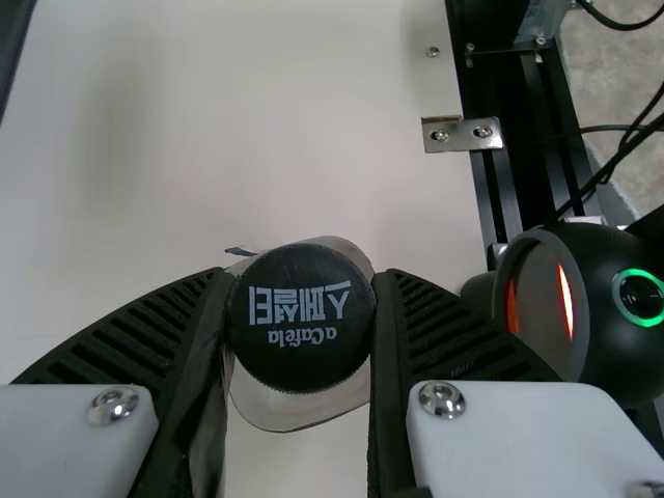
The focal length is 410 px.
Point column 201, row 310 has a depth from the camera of 101 mm.
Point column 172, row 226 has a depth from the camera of 368 mm.
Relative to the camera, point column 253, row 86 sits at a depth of 410 mm.
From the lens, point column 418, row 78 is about 400 mm away.
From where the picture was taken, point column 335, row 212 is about 360 mm away.
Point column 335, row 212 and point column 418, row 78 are 164 mm apart.
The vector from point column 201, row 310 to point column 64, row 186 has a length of 374 mm.
